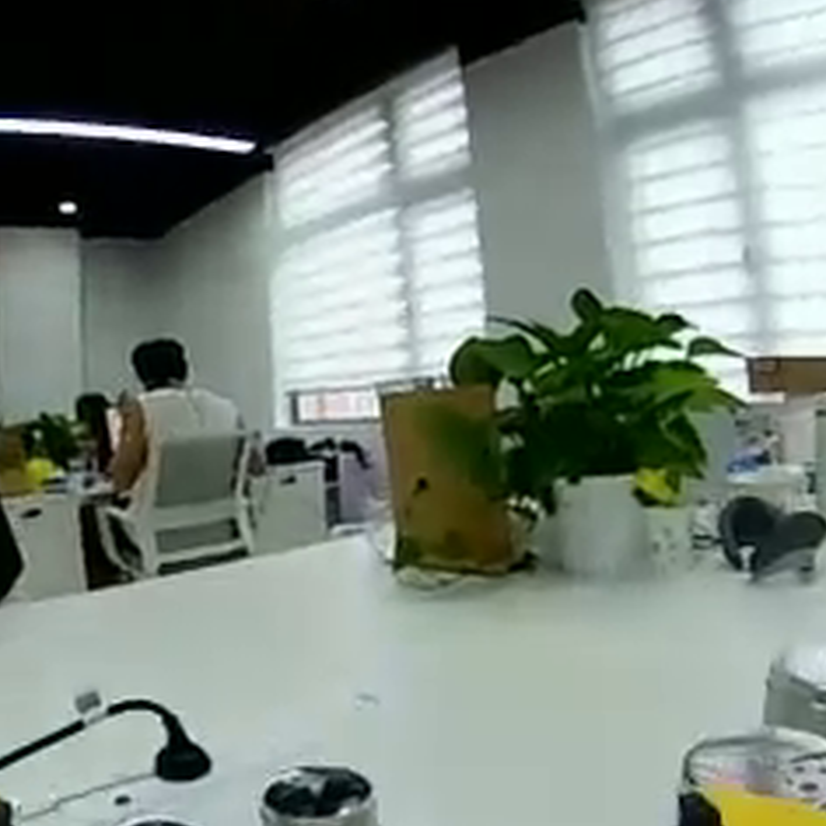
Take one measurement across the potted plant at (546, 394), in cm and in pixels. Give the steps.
Physical span: about 33.1 cm
Endpoints: (466, 343), (682, 480)
Span in pixels = sqrt((682 - 466)^2 + (480 - 343)^2) = 256 px
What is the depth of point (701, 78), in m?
2.14
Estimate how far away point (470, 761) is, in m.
0.45
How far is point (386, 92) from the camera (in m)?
3.44
